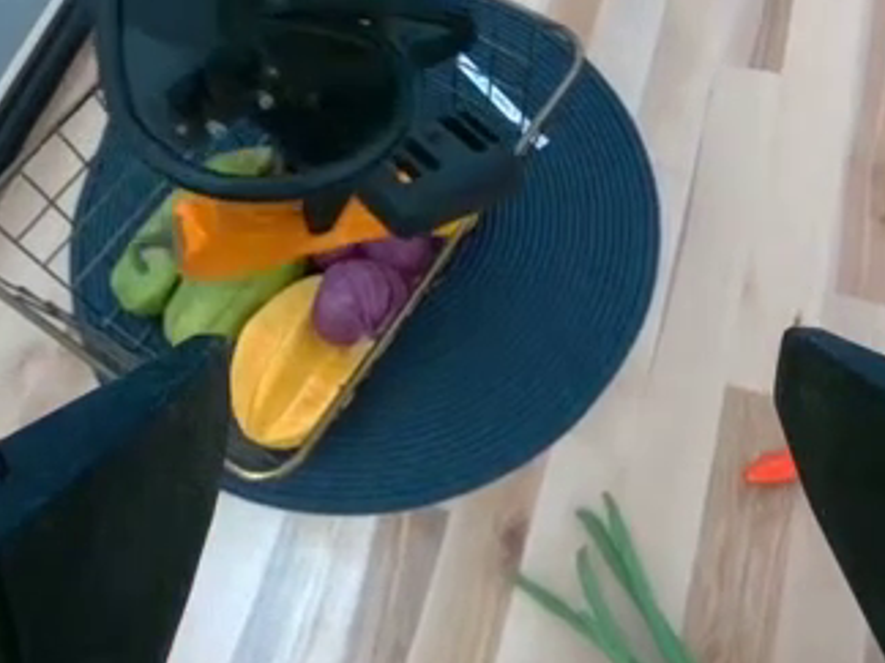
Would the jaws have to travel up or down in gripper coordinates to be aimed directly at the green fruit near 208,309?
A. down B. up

A.

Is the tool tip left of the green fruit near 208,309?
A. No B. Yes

A.

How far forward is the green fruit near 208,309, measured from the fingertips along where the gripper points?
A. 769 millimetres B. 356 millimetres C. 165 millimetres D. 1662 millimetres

B.

